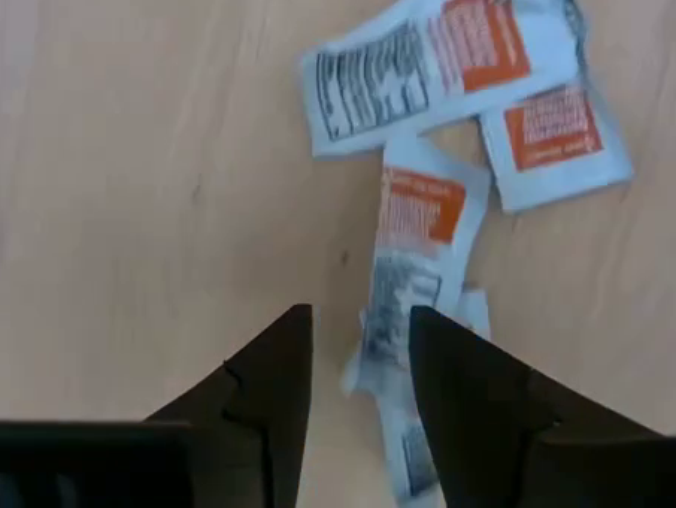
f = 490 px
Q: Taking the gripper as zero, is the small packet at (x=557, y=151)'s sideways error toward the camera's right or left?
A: Right.
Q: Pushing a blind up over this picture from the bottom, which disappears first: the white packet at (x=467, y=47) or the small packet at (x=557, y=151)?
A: The small packet.
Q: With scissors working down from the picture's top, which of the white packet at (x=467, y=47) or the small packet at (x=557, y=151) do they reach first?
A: The white packet.
